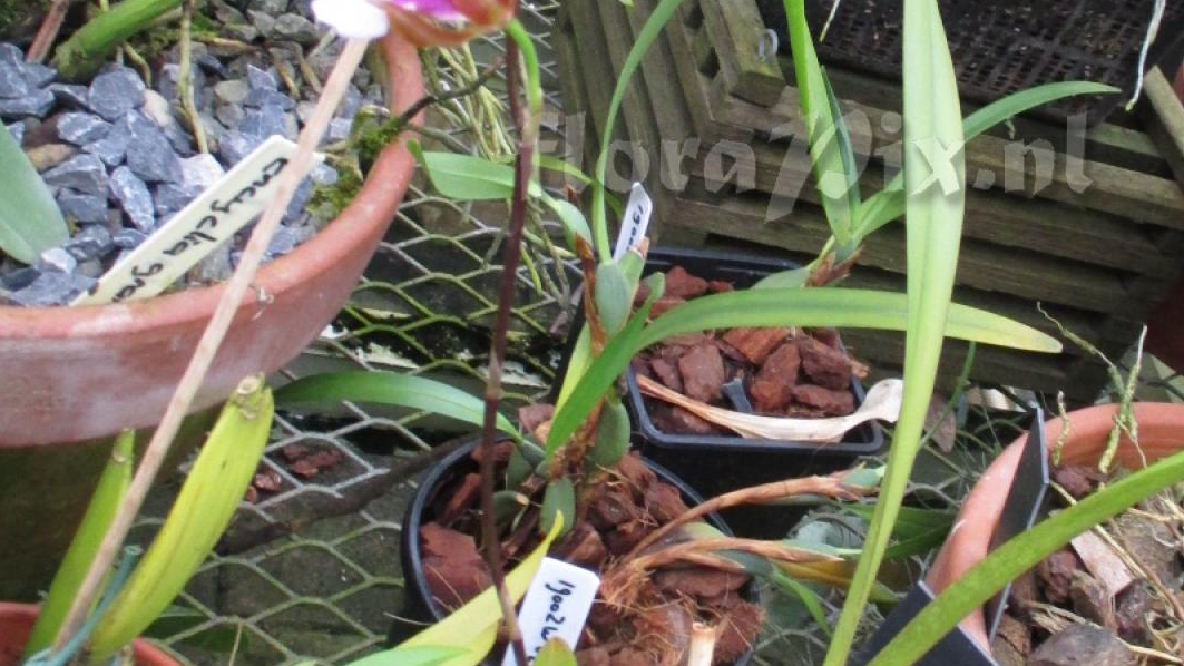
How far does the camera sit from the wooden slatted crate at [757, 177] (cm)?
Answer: About 82.3cm.
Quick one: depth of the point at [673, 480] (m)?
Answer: Approximately 0.724m.
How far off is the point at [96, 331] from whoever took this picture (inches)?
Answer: It's 23.1in away.
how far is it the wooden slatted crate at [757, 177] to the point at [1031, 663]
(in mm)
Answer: Estimated: 221mm.
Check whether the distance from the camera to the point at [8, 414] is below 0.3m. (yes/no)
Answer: no
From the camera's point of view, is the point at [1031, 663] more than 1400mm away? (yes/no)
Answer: no
